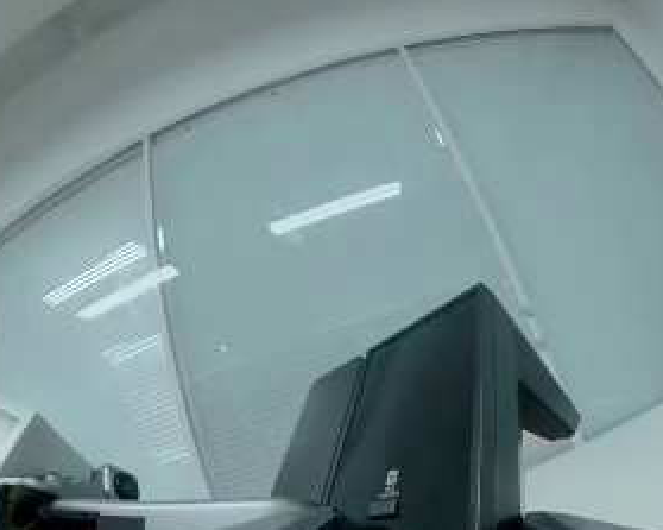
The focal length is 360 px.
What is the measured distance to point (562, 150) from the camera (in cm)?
108.6

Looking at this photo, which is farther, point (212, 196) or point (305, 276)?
point (212, 196)

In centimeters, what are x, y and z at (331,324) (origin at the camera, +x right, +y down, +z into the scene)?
(-0.3, 16.8, 102.5)

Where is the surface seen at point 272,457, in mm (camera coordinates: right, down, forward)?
(-185, 521, 922)

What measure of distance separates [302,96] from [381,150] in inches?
16.12

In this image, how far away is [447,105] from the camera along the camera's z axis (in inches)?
48.54

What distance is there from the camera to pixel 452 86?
1263 millimetres

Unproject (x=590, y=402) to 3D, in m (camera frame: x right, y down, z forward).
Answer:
(0.722, 0.377, 0.787)

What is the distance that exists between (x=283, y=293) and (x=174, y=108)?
3.240ft

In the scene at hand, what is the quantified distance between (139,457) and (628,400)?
1.498m

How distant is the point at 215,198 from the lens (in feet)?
4.162

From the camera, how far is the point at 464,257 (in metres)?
1.018

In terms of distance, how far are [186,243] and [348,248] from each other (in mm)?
546

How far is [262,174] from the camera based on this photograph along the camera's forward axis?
126.3 centimetres

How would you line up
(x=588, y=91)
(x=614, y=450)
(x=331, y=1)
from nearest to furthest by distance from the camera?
(x=614, y=450) < (x=588, y=91) < (x=331, y=1)

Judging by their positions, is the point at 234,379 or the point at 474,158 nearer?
the point at 234,379

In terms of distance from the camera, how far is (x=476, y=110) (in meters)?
1.206

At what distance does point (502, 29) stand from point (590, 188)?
2.732 feet

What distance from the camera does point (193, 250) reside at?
1208 mm

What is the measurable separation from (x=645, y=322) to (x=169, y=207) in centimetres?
163.3

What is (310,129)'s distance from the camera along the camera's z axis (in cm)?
129.8

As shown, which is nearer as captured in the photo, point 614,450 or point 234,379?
point 614,450

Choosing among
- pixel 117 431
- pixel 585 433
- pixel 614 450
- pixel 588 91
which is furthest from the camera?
pixel 588 91
